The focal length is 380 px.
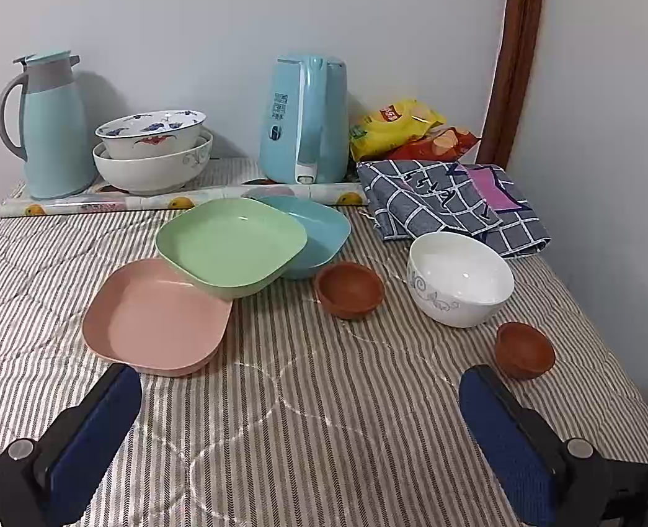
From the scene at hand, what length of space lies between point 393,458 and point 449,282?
0.729ft

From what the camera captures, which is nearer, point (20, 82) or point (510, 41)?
point (20, 82)

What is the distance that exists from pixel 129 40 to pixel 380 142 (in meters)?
0.475

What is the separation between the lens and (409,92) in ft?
2.255

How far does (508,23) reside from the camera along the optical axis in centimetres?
60.7

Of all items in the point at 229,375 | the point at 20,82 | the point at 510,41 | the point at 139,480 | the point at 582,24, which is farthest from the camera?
the point at 510,41

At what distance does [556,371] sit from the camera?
357 millimetres

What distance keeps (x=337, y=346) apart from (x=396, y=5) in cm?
60.4

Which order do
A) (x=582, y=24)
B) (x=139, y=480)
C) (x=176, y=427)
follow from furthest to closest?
(x=582, y=24) > (x=176, y=427) > (x=139, y=480)

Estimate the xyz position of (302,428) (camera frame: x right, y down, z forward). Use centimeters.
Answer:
(-1.6, 13.4, 29.0)

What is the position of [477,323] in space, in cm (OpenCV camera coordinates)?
(16.1, 6.3, 37.5)

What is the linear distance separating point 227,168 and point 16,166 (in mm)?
459

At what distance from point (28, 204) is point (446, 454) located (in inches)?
25.39

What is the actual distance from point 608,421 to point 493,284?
0.216 metres

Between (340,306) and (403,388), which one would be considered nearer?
(403,388)

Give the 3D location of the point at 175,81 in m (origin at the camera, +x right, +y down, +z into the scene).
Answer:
(-0.258, -0.320, 0.579)

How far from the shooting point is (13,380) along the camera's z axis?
26.4 cm

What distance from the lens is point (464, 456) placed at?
280 mm

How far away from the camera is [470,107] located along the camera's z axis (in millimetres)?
729

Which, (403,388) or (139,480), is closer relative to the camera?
(139,480)

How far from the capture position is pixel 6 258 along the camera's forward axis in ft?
1.287

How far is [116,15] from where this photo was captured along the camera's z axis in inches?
18.74

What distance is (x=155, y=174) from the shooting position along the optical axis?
483 mm
